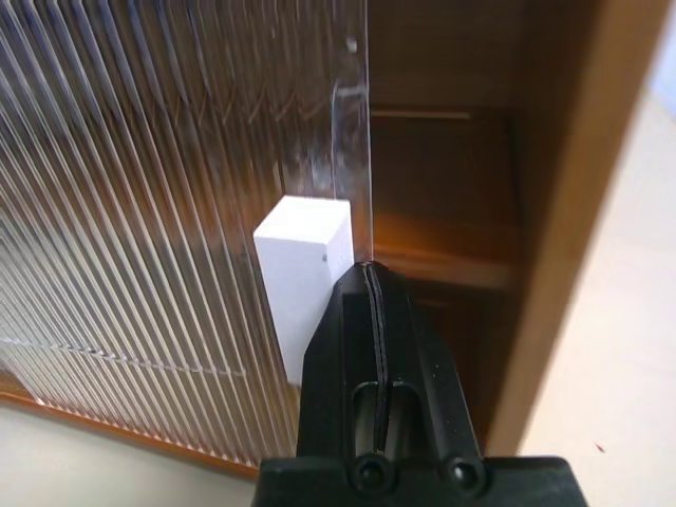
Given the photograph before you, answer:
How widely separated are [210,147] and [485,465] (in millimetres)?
95

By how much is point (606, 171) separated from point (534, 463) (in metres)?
0.060

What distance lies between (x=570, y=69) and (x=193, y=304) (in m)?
0.133

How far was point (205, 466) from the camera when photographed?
0.220 metres

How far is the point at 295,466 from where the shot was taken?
59 millimetres

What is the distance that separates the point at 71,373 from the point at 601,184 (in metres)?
0.227

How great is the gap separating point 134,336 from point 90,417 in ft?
0.298

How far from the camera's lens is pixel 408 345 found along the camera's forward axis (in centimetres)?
7.5

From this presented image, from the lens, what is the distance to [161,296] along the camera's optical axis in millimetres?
151

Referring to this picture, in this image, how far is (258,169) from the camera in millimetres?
108

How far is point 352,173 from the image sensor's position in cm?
10.1

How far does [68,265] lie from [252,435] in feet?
0.342

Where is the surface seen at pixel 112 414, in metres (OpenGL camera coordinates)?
(-0.113, -0.083, -0.211)

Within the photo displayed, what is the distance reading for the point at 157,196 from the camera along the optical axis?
0.412ft

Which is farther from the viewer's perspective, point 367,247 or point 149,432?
point 149,432

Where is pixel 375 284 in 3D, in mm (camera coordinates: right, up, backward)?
(9, -7, -90)

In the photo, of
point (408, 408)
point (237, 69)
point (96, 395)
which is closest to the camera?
point (408, 408)

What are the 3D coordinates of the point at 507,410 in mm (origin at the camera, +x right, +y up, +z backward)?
(53, -48, -126)

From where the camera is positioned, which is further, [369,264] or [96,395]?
[96,395]

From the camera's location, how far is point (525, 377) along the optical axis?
0.118 metres

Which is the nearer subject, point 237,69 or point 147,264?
point 237,69

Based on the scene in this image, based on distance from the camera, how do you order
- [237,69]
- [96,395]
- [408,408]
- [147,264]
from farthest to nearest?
[96,395] → [147,264] → [237,69] → [408,408]

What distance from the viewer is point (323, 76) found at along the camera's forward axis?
0.299ft
